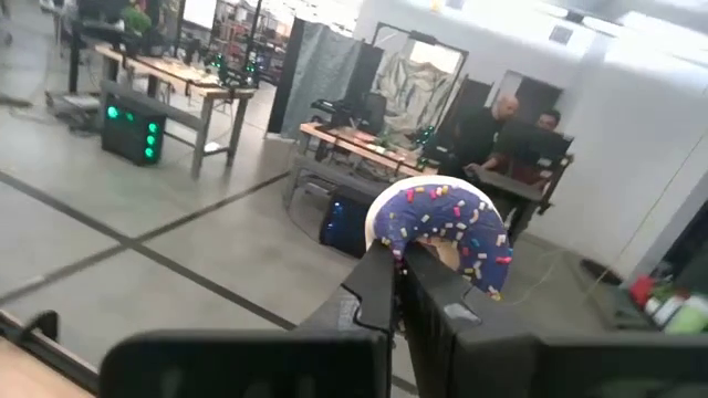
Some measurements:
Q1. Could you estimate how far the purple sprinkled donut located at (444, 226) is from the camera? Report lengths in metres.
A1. Depth: 0.11 metres.

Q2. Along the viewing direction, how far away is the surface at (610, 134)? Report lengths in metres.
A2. Approximately 3.75 metres.

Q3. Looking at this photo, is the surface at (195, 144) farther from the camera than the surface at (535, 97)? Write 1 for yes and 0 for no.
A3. 0

